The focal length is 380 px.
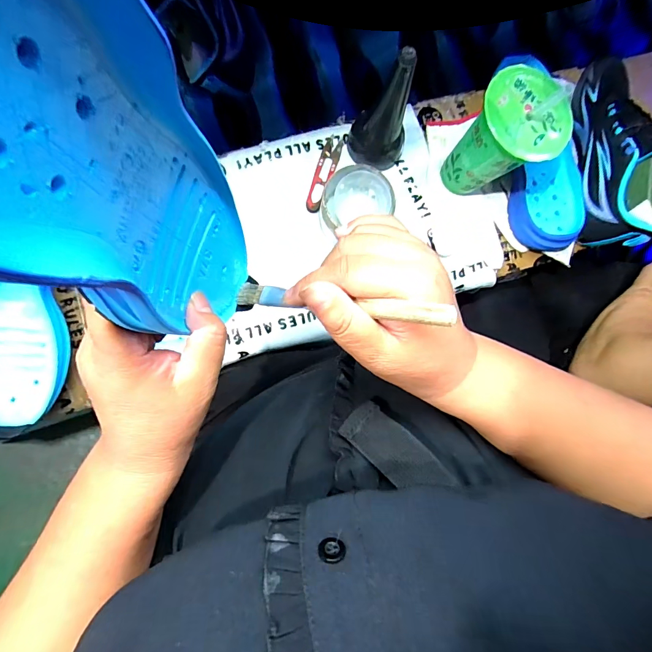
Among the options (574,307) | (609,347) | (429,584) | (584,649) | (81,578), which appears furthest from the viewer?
(574,307)

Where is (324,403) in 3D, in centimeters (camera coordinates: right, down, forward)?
(-0.1, 5.8, 28.4)

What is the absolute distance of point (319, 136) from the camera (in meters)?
0.479

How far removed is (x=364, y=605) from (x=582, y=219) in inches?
19.42

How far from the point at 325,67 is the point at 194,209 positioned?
18.62 inches

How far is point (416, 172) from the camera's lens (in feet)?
1.612

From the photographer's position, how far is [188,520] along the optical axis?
0.889ft

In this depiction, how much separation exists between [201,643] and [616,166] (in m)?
0.583

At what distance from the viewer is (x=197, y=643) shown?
0.480ft

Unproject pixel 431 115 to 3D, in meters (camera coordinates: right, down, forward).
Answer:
(0.139, -0.278, 0.499)

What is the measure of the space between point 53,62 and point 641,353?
0.545m

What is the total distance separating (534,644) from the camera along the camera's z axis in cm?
13.6

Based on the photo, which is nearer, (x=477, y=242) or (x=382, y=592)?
(x=382, y=592)

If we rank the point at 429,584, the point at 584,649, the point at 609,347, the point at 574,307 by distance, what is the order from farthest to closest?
the point at 574,307, the point at 609,347, the point at 429,584, the point at 584,649

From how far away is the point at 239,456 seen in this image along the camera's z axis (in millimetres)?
286

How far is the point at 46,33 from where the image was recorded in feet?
0.291

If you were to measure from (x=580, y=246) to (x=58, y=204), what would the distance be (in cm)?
58.1

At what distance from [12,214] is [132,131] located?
5.9 cm

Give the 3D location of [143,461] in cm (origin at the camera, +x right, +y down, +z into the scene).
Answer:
(-10.7, 8.0, 22.1)

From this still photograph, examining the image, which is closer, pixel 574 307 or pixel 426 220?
pixel 426 220

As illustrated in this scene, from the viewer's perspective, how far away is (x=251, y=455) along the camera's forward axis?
0.281m

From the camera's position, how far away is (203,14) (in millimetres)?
476
